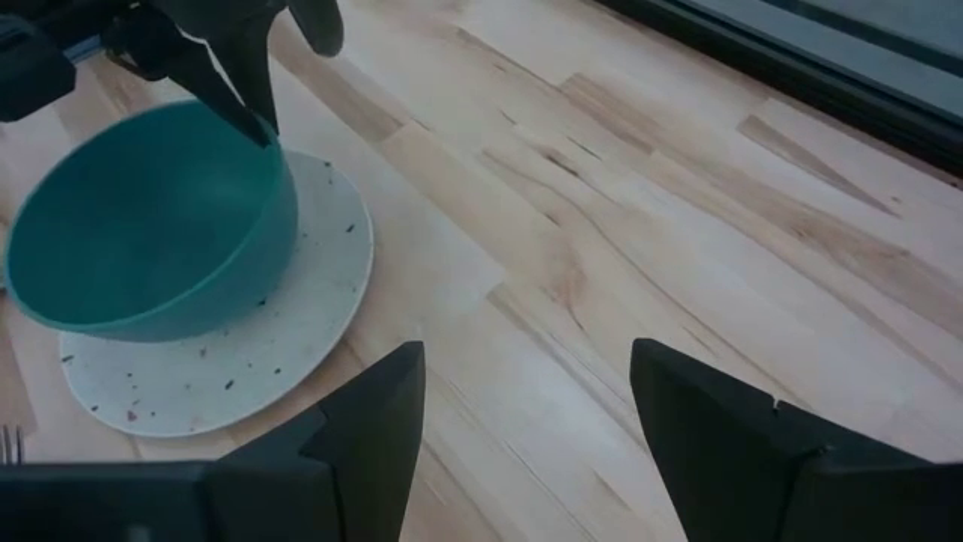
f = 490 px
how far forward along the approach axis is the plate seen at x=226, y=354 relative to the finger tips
Something like 154 mm.
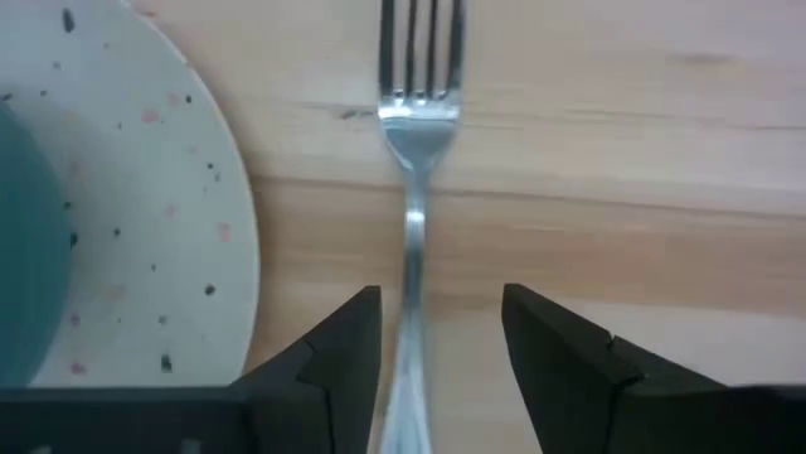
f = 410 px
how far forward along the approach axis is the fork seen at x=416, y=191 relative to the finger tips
Something like 37 mm.
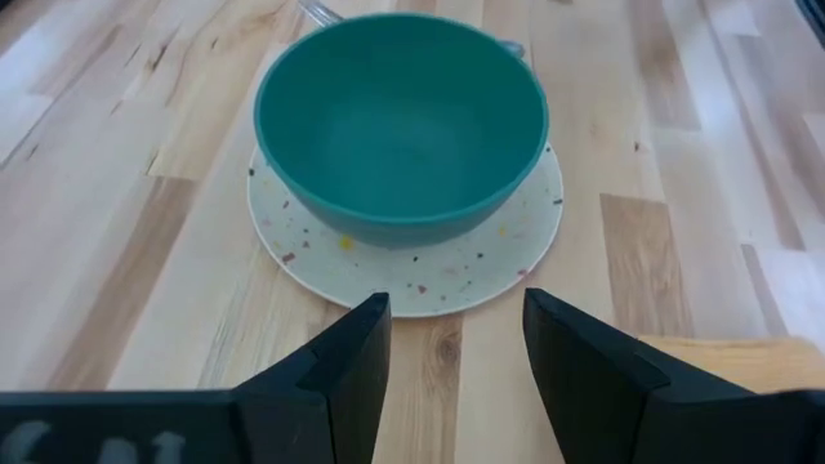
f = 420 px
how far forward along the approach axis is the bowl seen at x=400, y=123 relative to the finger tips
Something like 194 mm.
